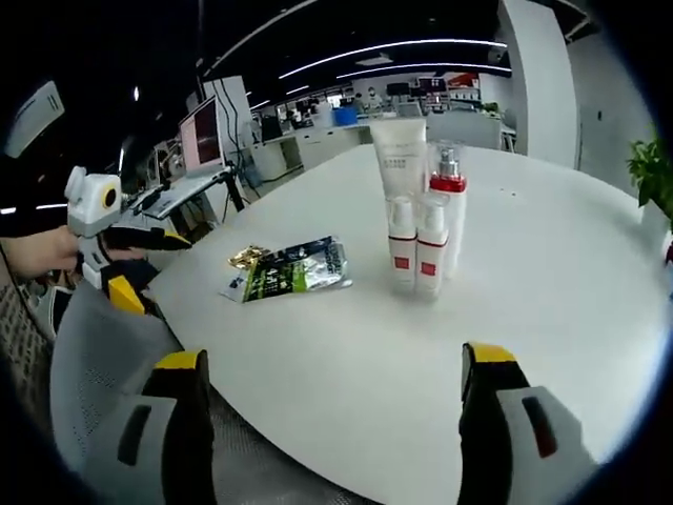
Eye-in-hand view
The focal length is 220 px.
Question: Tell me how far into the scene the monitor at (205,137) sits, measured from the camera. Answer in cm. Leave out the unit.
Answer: 54.1

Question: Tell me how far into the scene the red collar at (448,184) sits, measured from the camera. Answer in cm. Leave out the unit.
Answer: 18.7

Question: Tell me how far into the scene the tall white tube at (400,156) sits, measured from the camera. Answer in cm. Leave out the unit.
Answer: 20.8

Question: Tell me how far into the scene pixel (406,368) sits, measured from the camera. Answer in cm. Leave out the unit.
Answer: 17.8

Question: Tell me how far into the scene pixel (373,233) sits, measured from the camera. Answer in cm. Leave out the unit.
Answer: 37.1

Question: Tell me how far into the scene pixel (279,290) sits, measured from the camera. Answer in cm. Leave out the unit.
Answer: 29.8

